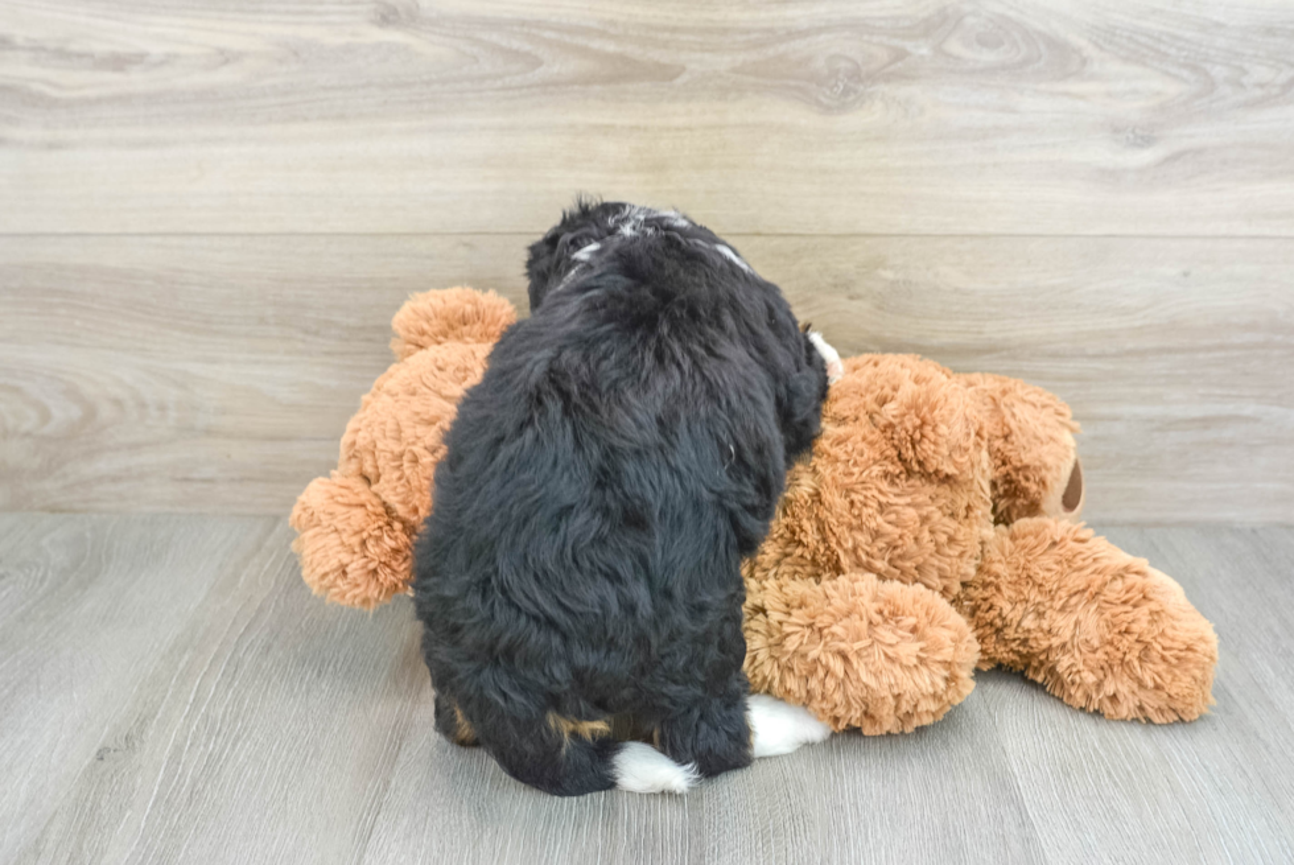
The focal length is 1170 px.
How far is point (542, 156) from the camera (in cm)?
71.2
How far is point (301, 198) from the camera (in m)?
0.731
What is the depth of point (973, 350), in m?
0.749
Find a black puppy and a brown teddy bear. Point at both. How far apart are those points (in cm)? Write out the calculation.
Black puppy: at (617, 511), depth ~ 51.0 cm
Brown teddy bear: at (840, 546), depth ~ 59.9 cm
Gap in the image plane ~ 11.4 cm
Depth gap = 59.9 - 51.0 = 8.9 cm
Distance = sqrt(gap in the image plane**2 + depth gap**2) = sqrt(11.4**2 + 8.9**2) = 14.5 cm
